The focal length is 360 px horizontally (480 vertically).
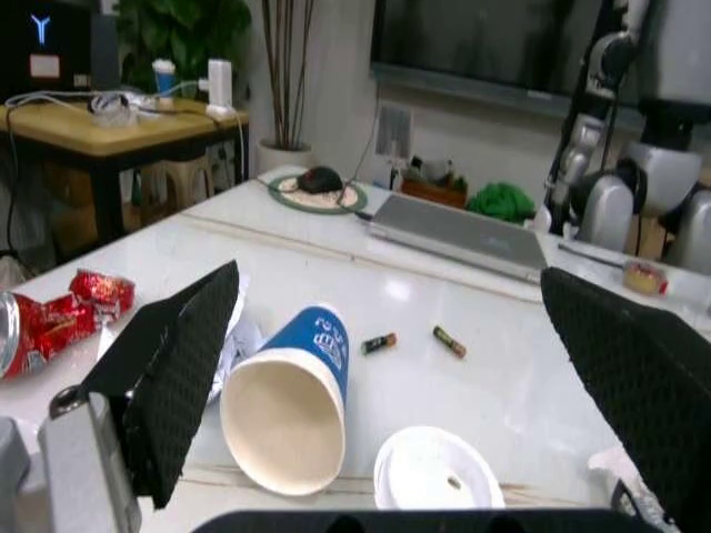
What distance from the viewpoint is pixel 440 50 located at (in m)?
2.13

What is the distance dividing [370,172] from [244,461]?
95.65 inches

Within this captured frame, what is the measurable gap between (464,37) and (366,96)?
698 mm

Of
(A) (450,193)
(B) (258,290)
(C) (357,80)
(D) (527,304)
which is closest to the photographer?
(B) (258,290)

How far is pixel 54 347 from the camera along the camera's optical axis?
0.32 m

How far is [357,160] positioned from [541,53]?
1231 mm

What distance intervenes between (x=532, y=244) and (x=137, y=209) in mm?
2751

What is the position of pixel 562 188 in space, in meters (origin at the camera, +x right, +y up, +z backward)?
(0.521, 0.151, -0.896)

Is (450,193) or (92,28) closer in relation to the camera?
(92,28)

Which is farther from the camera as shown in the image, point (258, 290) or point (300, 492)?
point (258, 290)

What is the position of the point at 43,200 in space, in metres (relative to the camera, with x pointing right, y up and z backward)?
(-1.317, 0.217, -1.500)

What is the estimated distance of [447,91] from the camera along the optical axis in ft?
7.08

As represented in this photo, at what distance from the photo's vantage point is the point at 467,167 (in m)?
2.37

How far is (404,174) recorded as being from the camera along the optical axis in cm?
221.8

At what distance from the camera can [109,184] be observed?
101.0 cm

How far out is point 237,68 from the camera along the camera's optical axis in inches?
103.30

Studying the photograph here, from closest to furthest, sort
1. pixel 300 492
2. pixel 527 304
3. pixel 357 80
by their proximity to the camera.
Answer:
pixel 300 492 < pixel 527 304 < pixel 357 80

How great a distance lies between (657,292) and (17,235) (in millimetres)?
2062

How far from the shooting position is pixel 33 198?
1.46 m

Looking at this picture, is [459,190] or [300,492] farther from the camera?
[459,190]

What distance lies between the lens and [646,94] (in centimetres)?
79.3

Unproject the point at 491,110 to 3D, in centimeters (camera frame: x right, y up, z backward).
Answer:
(85.4, 74.0, -223.4)

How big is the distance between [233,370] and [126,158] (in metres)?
1.03
